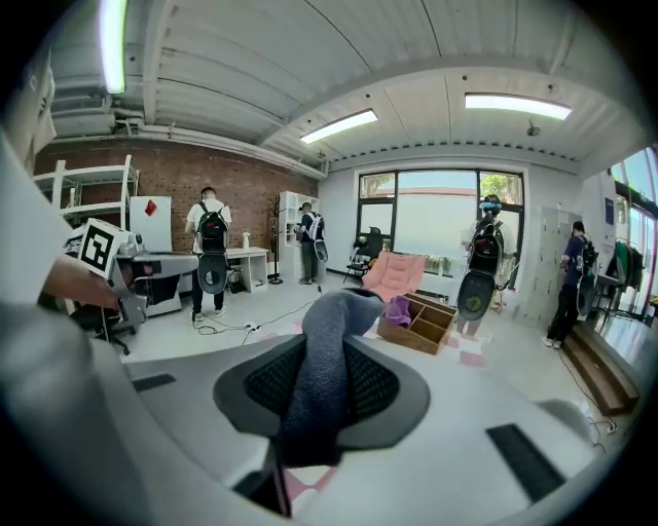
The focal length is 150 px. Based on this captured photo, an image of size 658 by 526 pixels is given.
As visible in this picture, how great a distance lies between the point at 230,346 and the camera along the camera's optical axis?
4.241ft

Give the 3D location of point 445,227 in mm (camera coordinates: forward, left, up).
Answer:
(2661, -2421, 646)

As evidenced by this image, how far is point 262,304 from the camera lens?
2.214 meters

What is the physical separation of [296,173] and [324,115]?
5.835 ft

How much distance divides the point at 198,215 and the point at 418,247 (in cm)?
383.3

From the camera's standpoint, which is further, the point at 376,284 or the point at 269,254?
the point at 269,254

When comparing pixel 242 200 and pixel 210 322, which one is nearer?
pixel 210 322

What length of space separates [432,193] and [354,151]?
190.7cm

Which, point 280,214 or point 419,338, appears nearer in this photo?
point 419,338

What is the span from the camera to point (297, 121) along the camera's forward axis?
1805mm

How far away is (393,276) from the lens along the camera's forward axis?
201.1cm

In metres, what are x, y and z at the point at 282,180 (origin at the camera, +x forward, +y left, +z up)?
(3.251, 1.006, 1.809)

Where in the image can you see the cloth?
(324, 348)

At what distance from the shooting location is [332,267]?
4173mm

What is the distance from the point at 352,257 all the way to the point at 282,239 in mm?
1733

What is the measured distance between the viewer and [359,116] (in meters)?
1.445

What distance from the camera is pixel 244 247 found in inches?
105.08

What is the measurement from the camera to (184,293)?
6.769 ft
